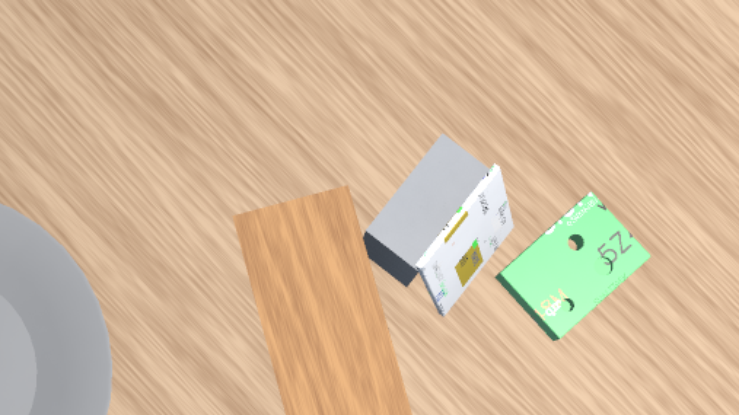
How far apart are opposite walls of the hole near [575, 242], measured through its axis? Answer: Approx. 1.1 cm.
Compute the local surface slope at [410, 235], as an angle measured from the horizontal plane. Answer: Approx. 0°.
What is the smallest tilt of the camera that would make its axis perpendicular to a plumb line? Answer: Approx. 81°.
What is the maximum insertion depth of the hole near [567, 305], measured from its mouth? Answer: Approx. 1.4 cm.
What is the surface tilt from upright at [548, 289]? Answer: Approx. 90°.
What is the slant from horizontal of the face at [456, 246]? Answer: Approx. 74°.
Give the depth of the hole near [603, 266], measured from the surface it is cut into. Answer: Approx. 0.7 cm.
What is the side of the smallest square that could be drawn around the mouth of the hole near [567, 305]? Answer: Approx. 1.0 cm.
